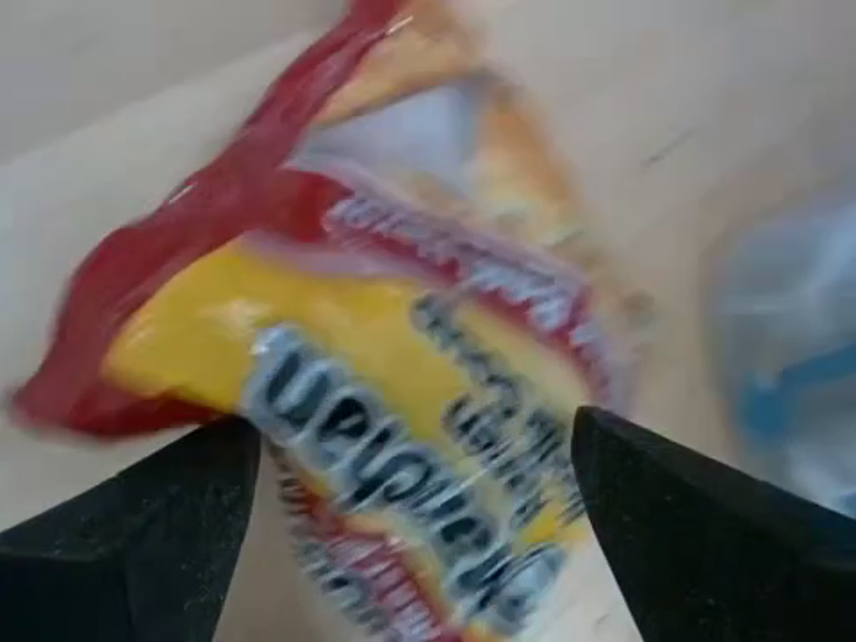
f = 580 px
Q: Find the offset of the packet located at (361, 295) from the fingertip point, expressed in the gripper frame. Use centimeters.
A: left: 1.0 centimeters, then up: 2.6 centimeters, then back: 0.1 centimeters
